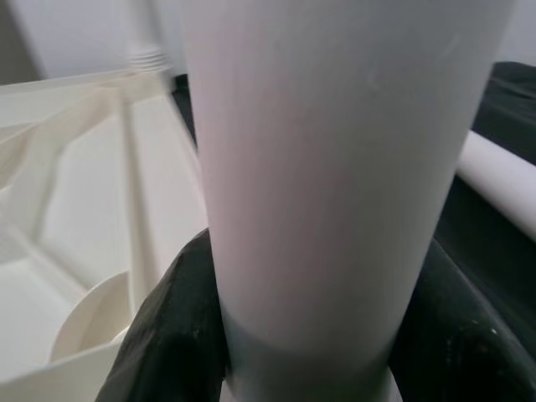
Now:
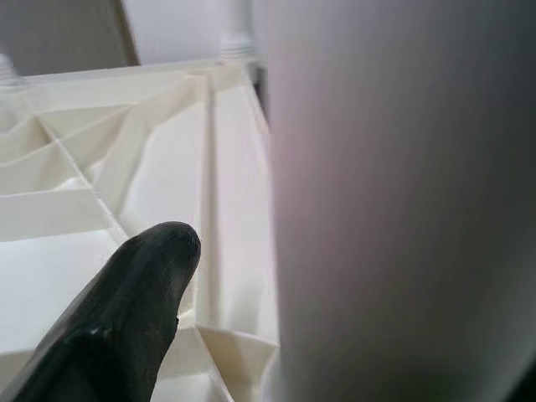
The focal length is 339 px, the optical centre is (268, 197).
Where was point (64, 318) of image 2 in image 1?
on the gripper
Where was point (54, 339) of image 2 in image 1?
on the gripper
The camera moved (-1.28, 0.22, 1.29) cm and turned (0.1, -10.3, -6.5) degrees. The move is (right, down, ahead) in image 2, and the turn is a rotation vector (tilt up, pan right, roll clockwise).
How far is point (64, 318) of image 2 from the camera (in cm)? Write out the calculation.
Match in image 1: it moves with the camera, so can't triangulate
Depth by eye ≈ 6.1 cm
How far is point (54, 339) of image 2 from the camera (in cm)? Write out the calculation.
Match in image 1: it moves with the camera, so can't triangulate
Depth by eye ≈ 5.8 cm
